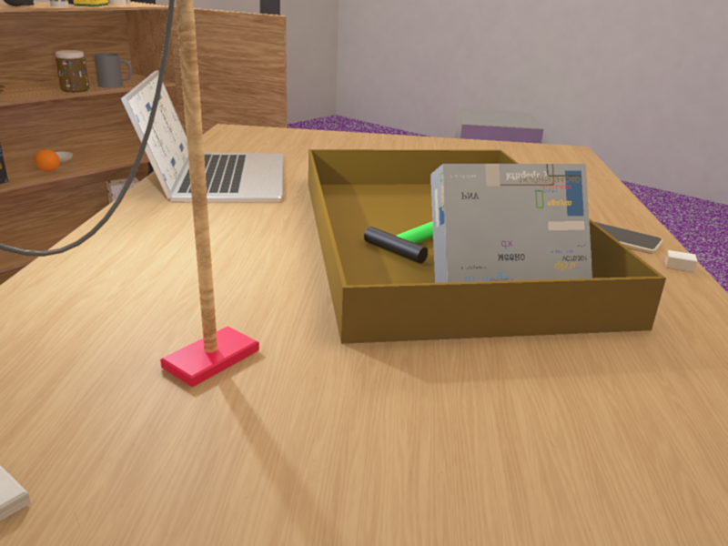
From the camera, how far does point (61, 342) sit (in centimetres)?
72.3

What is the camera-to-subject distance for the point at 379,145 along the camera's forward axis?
1.596 m

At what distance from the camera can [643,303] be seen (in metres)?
0.784

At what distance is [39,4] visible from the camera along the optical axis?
6.288ft

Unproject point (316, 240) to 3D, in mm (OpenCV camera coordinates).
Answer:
(-78, -53, 1023)

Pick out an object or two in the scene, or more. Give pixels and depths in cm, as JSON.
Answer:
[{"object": "block", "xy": [681, 261], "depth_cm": 97.0}, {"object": "box", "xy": [510, 222], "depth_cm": 84.5}, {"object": "laptop", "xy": [220, 167], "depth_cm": 131.9}]

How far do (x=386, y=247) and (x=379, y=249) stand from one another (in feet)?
0.061

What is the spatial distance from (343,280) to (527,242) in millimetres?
276

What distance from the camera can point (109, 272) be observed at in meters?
0.889

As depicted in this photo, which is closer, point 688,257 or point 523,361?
point 523,361

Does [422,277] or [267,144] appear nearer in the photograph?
[422,277]

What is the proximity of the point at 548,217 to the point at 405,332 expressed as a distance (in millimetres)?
269

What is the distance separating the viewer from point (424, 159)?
1.284 meters

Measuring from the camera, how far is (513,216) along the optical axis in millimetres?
846

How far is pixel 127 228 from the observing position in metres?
1.035

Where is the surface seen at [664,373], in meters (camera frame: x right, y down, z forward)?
(0.343, 0.115, 0.717)

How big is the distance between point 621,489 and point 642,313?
0.992 feet

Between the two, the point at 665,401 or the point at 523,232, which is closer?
the point at 665,401
